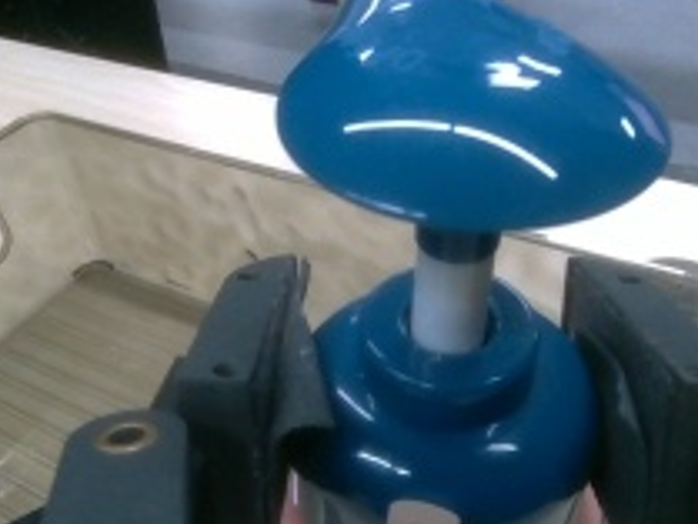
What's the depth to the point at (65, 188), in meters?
0.299 m.
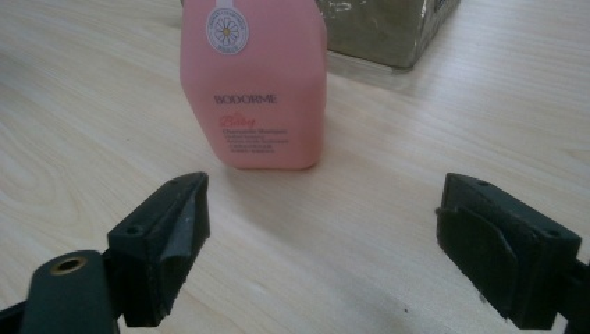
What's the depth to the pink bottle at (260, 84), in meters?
0.131 m.
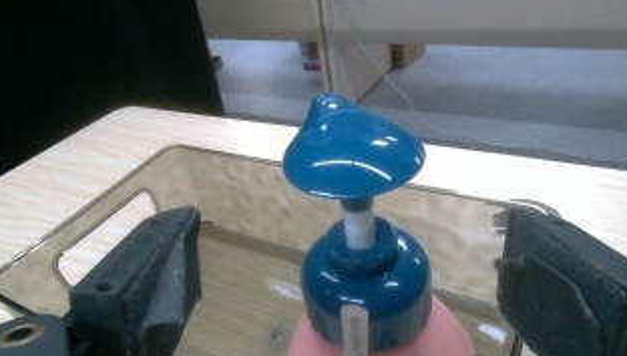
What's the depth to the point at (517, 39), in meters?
1.370 m.
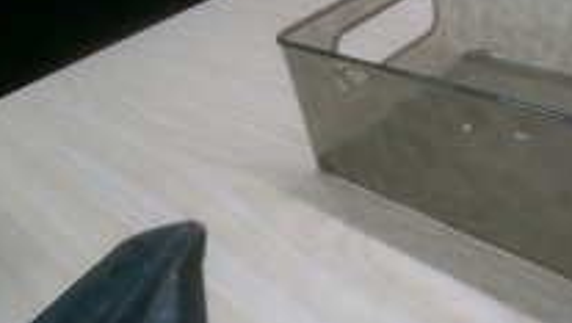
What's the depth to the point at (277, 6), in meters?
0.553 m.
